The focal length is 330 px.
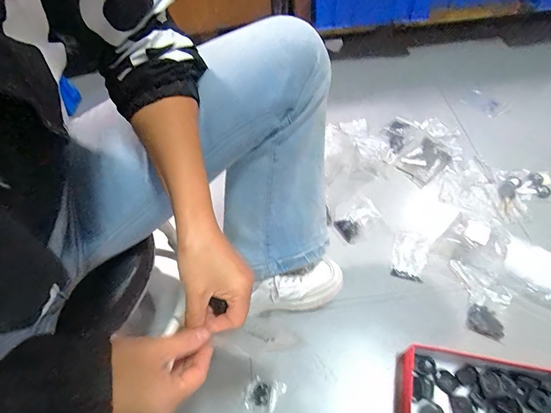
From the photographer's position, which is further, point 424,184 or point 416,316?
point 424,184

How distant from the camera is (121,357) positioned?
0.801 feet

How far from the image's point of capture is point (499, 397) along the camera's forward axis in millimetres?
492

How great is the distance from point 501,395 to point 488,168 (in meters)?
0.488

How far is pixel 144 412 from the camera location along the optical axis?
0.783 feet

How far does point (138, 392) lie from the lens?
239 millimetres

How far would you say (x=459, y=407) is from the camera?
48.9 cm

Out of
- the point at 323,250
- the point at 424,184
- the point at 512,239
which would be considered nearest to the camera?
the point at 323,250

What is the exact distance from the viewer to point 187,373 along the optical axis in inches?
10.57

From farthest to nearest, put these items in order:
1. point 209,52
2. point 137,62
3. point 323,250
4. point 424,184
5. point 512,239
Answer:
1. point 424,184
2. point 512,239
3. point 323,250
4. point 209,52
5. point 137,62

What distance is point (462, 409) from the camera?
0.488 meters

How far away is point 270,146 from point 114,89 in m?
0.168

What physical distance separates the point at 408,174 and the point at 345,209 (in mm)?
196

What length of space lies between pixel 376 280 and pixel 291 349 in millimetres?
209

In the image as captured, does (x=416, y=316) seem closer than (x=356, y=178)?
Yes

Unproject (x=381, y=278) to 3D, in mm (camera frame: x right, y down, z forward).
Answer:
(210, 141, 638)

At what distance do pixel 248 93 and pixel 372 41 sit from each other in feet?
2.826

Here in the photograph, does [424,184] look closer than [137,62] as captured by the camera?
No

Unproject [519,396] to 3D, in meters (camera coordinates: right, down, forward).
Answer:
(0.383, 0.299, 0.492)

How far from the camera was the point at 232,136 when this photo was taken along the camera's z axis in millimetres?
381

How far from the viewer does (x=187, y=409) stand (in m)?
0.517

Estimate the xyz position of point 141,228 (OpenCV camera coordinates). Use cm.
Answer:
(-15.3, 2.5, 39.0)

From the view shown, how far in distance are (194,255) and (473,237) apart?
561mm
